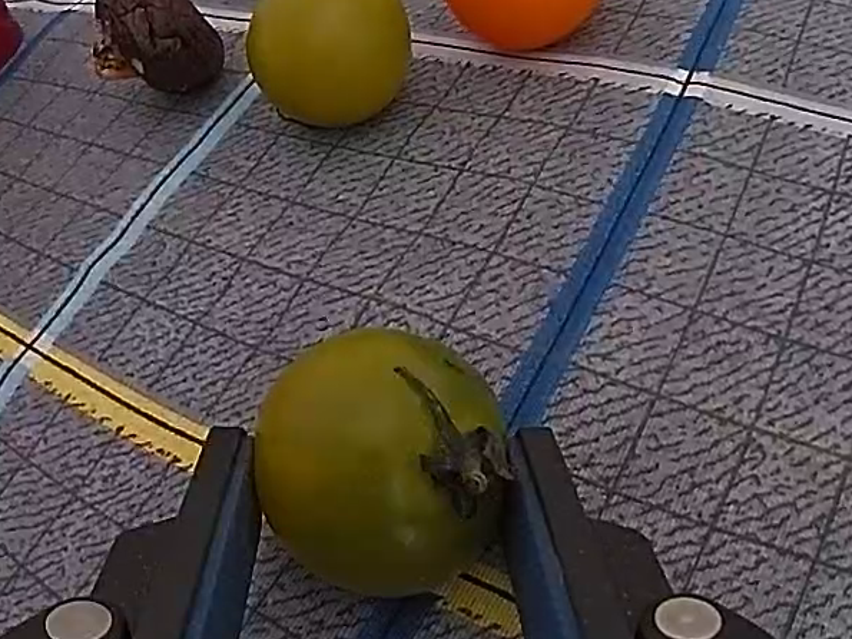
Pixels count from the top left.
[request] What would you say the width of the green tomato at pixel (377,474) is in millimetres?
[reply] 32
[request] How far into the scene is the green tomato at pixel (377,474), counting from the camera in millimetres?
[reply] 103
